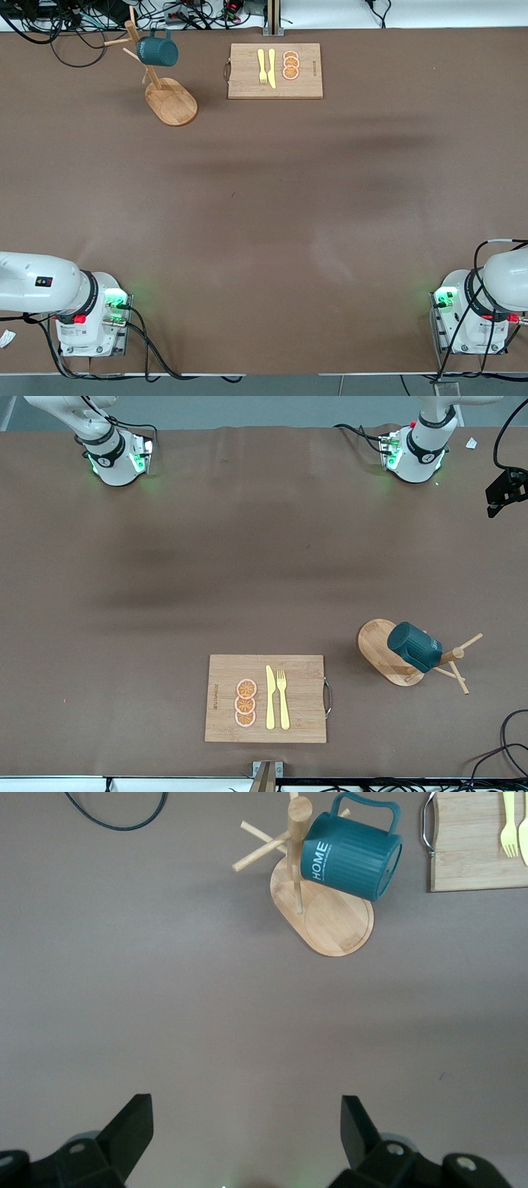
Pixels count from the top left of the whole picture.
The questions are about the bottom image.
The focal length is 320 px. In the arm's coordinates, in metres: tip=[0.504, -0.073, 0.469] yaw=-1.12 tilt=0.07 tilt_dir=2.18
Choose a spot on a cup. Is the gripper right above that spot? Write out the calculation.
Cup: at (350, 848)
Spot straight below the gripper: (277, 1001)
Offset right in the picture ≈ 0.094 m
Offset up in the picture ≈ 0.199 m
Picture right, in the arm's axes = (cos(yaw), sin(yaw)) = (cos(-1.12), sin(-1.12)) = (0.436, -0.900)
Picture up, in the arm's axes = (-sin(yaw), cos(yaw)) = (0.900, 0.436)
Move = offset right × picture right + offset up × picture up = 0.094 × (0.436, -0.900) + 0.199 × (0.900, 0.436) = (0.220, 0.002) m
Target = tip + move = (0.504, -0.073) + (0.220, 0.002) = (0.724, -0.071) m
Length of the move = √(0.220² + 0.002²) = 0.220 m
Lined up (within 0.02 m)? 0.220 ≥ 0.02, so no
